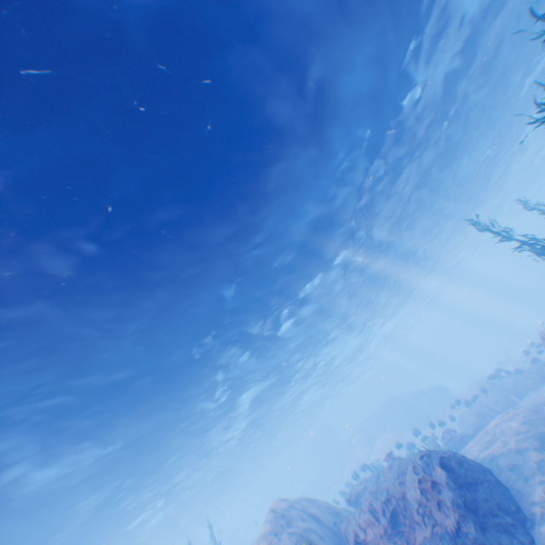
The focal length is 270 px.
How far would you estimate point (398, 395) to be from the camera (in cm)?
4081

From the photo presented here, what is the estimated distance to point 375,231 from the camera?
60.2 ft

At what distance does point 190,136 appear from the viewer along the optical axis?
7.61 metres

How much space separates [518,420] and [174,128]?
57.1ft

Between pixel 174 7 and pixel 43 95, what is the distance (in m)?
3.30

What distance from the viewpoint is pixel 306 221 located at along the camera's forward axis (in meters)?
13.1

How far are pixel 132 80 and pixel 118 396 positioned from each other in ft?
41.6

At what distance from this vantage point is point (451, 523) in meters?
7.19

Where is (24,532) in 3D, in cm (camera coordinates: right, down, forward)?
(-1365, 1431, 1498)

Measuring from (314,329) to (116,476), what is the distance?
16764 mm

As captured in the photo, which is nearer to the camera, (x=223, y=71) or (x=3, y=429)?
(x=223, y=71)

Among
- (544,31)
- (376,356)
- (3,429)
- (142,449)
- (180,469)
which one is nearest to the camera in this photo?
(544,31)

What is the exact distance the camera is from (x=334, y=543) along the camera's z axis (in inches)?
424

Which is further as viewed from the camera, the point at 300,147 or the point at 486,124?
the point at 486,124

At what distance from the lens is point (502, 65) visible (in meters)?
15.2

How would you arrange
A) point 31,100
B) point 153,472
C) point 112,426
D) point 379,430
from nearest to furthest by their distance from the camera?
1. point 31,100
2. point 112,426
3. point 153,472
4. point 379,430

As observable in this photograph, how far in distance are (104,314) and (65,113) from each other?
6.25 m

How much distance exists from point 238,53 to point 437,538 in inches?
542

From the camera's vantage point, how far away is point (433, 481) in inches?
317

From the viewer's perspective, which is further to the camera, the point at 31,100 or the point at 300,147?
the point at 300,147

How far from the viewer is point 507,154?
25.2 m

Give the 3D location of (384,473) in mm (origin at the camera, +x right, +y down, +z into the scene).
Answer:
(4475, 8049, 10891)

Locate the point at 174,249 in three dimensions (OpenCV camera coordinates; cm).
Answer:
(-345, -82, 955)
